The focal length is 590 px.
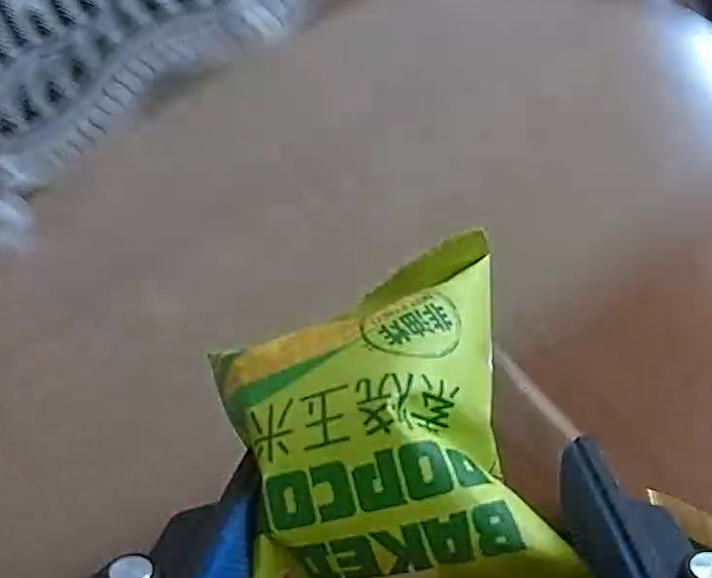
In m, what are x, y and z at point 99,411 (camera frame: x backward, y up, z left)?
(-0.298, -0.065, 0.141)

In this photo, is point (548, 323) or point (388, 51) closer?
point (548, 323)

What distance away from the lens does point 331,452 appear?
0.324 feet

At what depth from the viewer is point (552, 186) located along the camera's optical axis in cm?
27.1

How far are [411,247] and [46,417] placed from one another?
0.772ft

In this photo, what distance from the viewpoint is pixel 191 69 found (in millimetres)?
1105

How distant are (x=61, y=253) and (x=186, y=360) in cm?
24.5

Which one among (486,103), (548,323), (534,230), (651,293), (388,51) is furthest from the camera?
(651,293)

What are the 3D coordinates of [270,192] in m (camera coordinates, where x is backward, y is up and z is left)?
(-0.371, 0.061, 0.054)

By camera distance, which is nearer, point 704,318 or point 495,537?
point 495,537

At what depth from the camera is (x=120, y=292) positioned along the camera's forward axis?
369 millimetres

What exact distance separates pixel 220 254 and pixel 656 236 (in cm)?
23.9

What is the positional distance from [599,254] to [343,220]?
0.140 meters

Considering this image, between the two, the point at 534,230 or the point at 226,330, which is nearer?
the point at 534,230

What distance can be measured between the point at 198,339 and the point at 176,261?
0.273 ft

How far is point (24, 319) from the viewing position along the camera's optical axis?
412 millimetres

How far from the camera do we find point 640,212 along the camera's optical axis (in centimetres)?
23.8

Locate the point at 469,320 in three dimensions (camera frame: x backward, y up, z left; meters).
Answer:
(-0.116, -0.006, -0.022)

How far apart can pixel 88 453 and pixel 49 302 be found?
17.7 cm

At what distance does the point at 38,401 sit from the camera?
1.087ft

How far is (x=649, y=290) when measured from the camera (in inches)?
28.93

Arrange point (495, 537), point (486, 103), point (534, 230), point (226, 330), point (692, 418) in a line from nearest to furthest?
1. point (495, 537)
2. point (534, 230)
3. point (226, 330)
4. point (486, 103)
5. point (692, 418)

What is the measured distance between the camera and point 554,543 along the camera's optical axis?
0.088 meters
